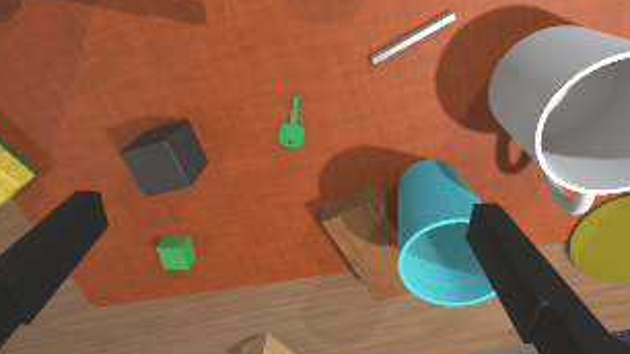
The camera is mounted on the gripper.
Q1. Compute the depth of the mug at <602, 112> in camera coordinates. No need to be exact. Write numbers in words.
A1. twenty-nine centimetres

Q2. Before approaching the block at <176, 252>, how far must I move horizontally and vertically to be lined up? No need to be exact. Write numbers in words.
A2. left: fourteen centimetres, down: twenty-one centimetres

Q3. Is the key at <291, 128> less than 17 centimetres from where the fingers end?
A3. no

Q4. What's the sideways correction so the jaws line up with the driver bit at <414, 38>? No need to be exact. Write numbers in words.
A4. right: eight centimetres

